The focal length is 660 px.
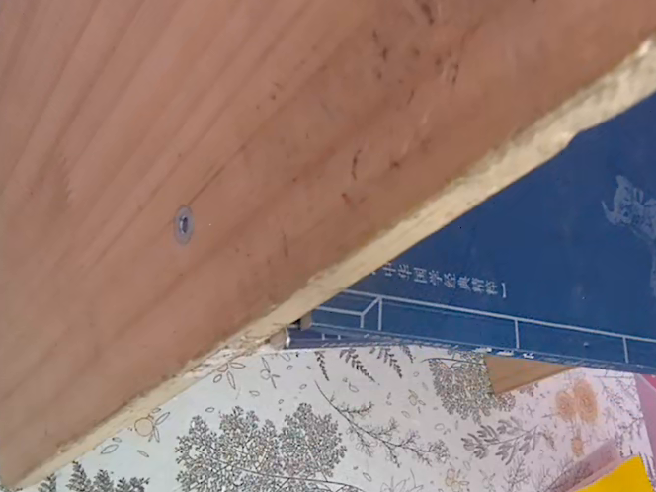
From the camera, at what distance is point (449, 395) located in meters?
0.524

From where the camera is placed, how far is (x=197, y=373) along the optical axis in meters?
0.204

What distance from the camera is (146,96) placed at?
0.711 ft

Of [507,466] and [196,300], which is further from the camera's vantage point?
[507,466]

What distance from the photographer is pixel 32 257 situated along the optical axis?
297 mm

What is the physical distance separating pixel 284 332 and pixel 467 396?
393 mm

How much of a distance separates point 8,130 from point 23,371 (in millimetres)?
100

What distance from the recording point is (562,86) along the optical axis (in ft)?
0.333

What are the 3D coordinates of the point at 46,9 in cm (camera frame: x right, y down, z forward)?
(-10.6, -8.5, 28.5)

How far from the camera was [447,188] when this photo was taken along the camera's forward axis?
0.120 meters

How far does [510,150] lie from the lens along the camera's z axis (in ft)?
0.362

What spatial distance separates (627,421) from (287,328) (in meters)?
0.611

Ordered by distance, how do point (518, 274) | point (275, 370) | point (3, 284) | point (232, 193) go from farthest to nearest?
point (275, 370) > point (3, 284) > point (518, 274) > point (232, 193)

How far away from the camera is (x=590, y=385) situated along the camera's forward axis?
0.648 m

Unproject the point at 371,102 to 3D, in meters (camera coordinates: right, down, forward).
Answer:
(0.010, -0.027, 0.136)

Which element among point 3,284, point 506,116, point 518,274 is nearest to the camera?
point 506,116

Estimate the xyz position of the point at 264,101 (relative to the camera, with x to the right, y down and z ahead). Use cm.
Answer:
(-1.4, -3.2, 16.6)

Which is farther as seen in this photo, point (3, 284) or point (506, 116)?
point (3, 284)

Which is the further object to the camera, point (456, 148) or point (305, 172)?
point (305, 172)

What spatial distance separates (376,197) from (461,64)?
30 millimetres

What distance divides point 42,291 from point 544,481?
17.31 inches

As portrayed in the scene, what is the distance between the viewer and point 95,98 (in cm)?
24.8

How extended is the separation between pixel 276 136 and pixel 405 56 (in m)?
0.044
